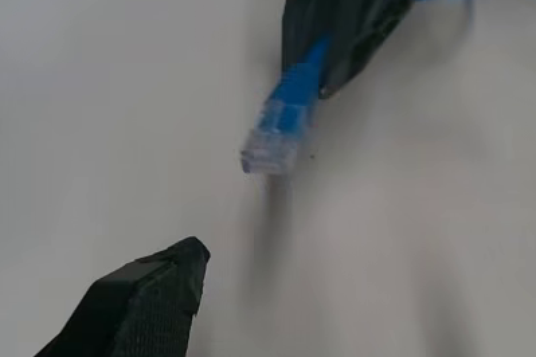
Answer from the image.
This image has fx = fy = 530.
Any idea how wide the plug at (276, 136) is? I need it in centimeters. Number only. 1.2
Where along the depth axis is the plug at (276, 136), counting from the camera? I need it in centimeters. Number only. 13.0
